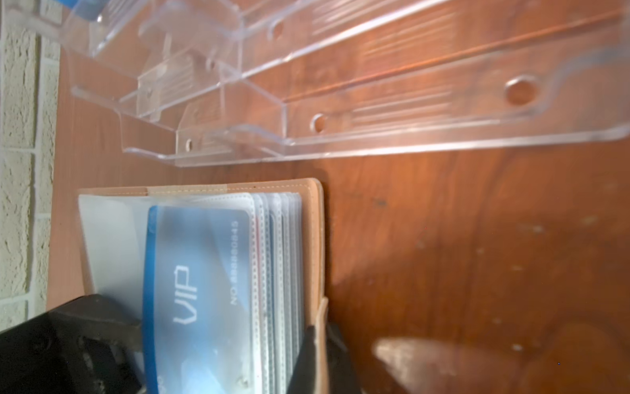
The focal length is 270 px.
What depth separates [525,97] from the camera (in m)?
0.061

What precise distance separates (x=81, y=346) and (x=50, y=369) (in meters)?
0.024

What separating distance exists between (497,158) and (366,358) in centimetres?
7.0

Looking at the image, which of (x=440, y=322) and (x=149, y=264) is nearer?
(x=440, y=322)

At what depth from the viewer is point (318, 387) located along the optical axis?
7.2 centimetres

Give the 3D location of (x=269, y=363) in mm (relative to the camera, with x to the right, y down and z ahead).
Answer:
(-15, 52, 92)

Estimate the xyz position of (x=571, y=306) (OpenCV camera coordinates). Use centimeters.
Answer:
(5.6, 2.2, 5.7)

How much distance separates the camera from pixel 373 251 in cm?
8.7

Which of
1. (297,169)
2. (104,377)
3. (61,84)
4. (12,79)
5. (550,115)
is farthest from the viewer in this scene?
(12,79)

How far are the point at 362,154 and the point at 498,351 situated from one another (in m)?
0.062

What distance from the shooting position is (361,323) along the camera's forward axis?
0.091 m

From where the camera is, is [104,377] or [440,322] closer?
[440,322]

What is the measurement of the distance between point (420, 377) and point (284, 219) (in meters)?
0.061

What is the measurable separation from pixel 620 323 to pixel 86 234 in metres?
0.223

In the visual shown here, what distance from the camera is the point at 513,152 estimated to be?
0.205 feet

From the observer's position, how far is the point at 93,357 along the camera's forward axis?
0.444 ft

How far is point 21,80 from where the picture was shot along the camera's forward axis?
46.5cm

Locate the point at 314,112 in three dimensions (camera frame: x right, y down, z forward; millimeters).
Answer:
(0, -30, 100)

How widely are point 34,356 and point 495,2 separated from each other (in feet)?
0.760

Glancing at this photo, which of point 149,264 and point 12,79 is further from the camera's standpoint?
point 12,79

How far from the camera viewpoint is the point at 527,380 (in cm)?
6.3

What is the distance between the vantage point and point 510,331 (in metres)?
0.064

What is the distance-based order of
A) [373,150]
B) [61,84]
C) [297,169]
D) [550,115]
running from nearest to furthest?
[550,115] → [373,150] → [297,169] → [61,84]
